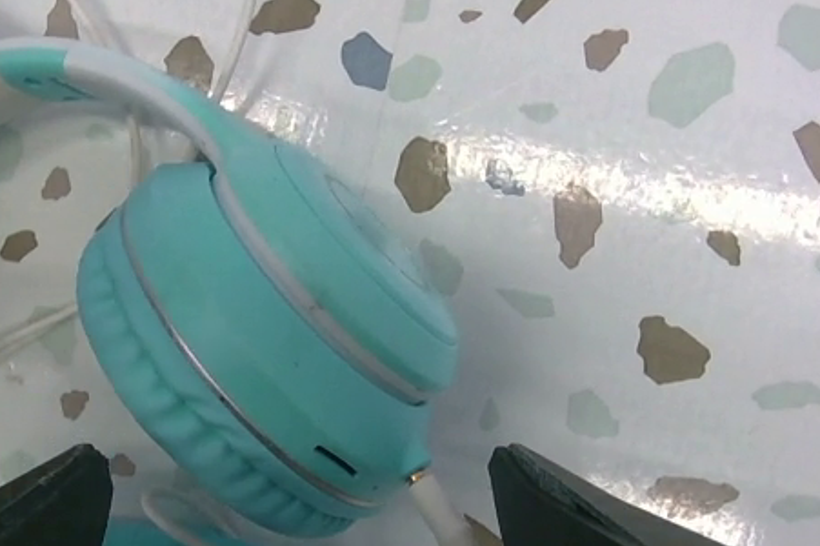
- Suppose the image is mirrored across its vertical midline. Is the ear cup located at column 173, row 404 then right or left of centre?
Options: right | left
- right
- Suppose someone pokes the ear cup located at column 173, row 404 so it slides left in the picture; does it go away from the centre or toward the centre of the frame?
Options: away from the centre | toward the centre
- away from the centre
